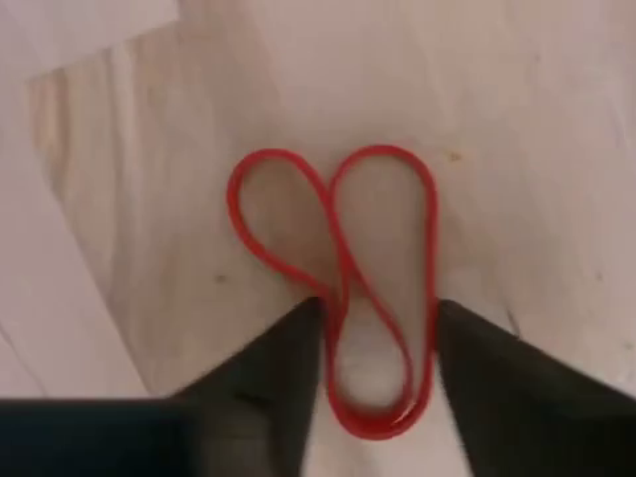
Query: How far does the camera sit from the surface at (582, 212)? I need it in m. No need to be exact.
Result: ~0.09 meters
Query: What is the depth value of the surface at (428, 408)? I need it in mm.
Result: ~105 millimeters
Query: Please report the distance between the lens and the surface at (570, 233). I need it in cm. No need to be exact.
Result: ~10 centimeters
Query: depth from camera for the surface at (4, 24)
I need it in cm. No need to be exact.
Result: ~10 centimeters
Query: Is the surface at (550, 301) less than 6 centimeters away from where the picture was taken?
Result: No
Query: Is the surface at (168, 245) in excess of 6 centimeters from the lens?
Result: Yes
